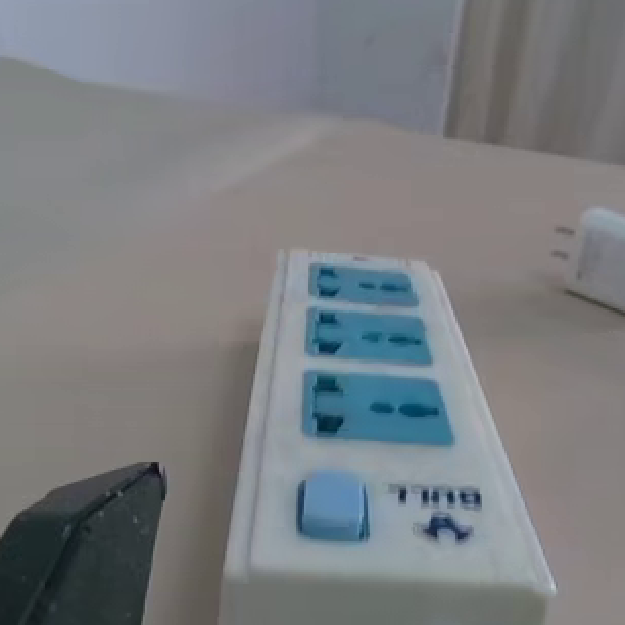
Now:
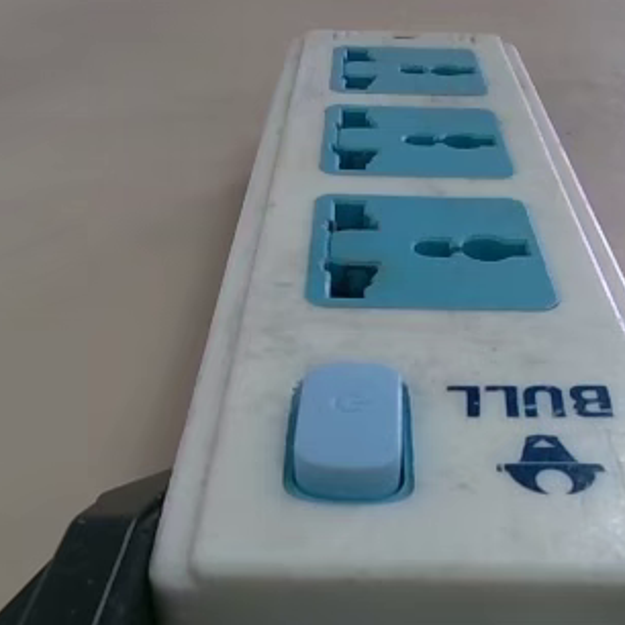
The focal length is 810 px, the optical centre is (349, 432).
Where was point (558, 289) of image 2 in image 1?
moved
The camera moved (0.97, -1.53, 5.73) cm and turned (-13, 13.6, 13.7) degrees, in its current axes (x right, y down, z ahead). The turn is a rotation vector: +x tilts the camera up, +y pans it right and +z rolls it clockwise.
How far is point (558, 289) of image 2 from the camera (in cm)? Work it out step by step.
Match in image 1: it moved, so can't triangulate
Depth by eye ≈ 10.9 cm
